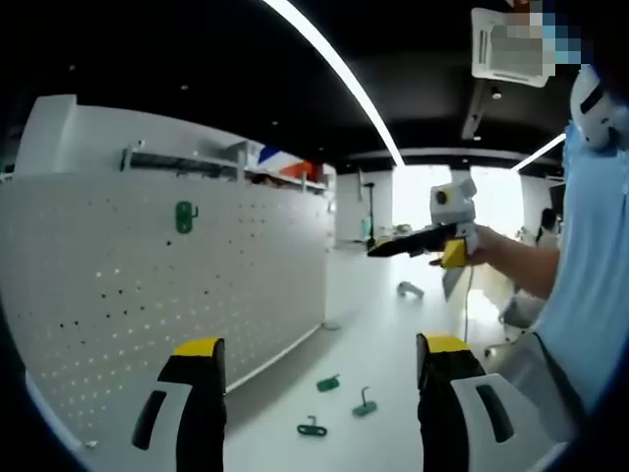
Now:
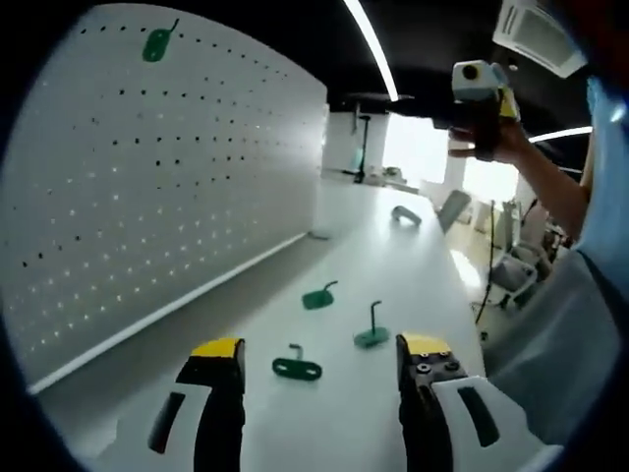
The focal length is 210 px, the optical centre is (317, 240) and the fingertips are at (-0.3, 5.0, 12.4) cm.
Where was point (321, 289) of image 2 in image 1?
[331, 377]
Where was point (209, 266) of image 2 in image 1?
[235, 370]
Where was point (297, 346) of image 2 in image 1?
[313, 417]
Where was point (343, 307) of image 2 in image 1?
[347, 388]
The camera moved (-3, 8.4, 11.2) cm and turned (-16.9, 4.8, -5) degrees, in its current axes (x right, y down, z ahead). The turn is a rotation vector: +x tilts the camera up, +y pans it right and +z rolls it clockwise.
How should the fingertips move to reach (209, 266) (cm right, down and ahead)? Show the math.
Same point in image 1: (235, 370)
Lens distortion: too large to triangulate
Depth by eye ≈ 26.3 cm
Right of the camera ≈ -15.0 cm
Down from the camera ≈ 3.7 cm
From the fingertips = (right, down, depth) − fingertips = (-15.0, 3.7, 26.3) − (-0.3, 5.0, 12.4) = (-14.7, -1.3, 13.9) cm
If I closed now, would that point be between the fingertips? no
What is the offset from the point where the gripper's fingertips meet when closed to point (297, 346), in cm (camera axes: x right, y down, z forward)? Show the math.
Same point in image 1: (313, 417)
Lens distortion: too large to triangulate
Depth by eye ≈ 19.8 cm
Right of the camera ≈ -2.1 cm
Down from the camera ≈ 11.1 cm
From the fingertips = (right, down, depth) − fingertips = (-2.1, 11.1, 19.8) − (-0.3, 5.0, 12.4) = (-1.8, 6.1, 7.4) cm
If I closed now, would that point be between the fingertips? no
